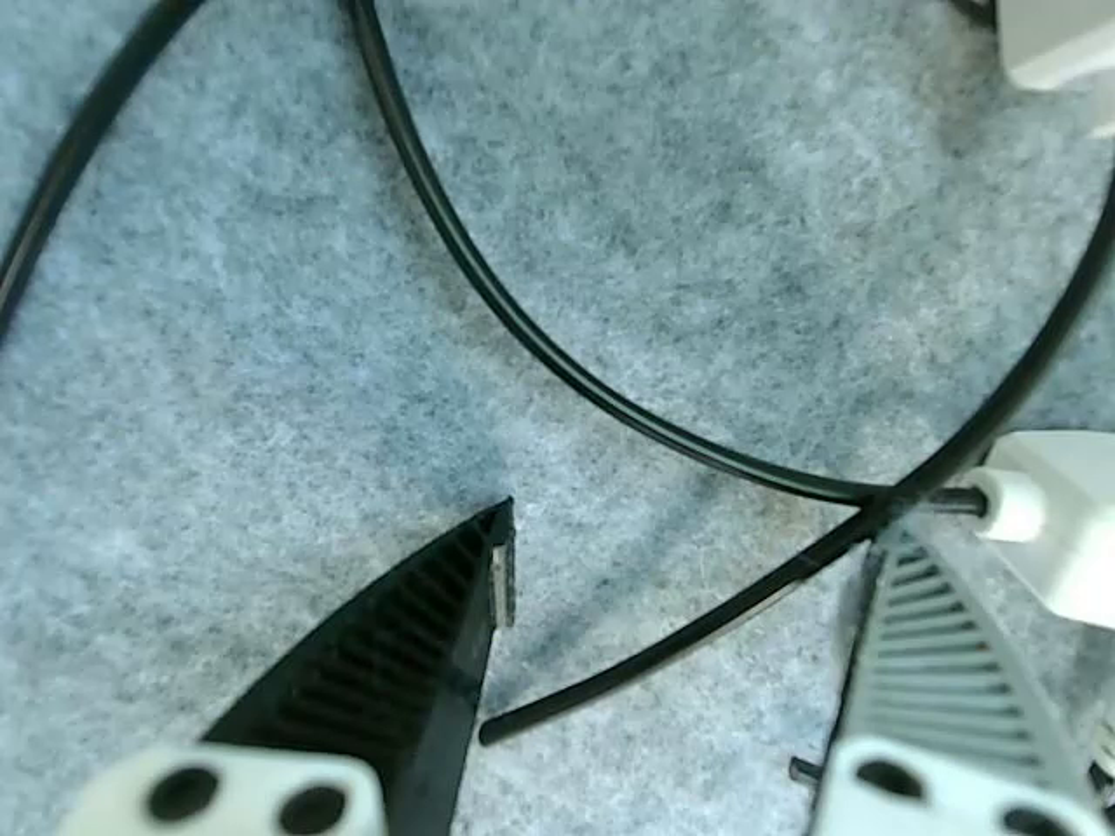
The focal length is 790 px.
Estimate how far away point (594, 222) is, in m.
0.113
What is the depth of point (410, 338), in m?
0.116
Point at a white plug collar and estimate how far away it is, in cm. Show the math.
Location: (1014, 505)
Opposite edges: (1006, 471), (1006, 540)
Size in the image = 540 − 471 = 69 px
Real size ≈ 1.0 cm
Depth = focal length × real size ÷ size in the image = 790 × 1.0 ÷ 69 = 11.4 cm
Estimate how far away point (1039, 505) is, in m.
0.113
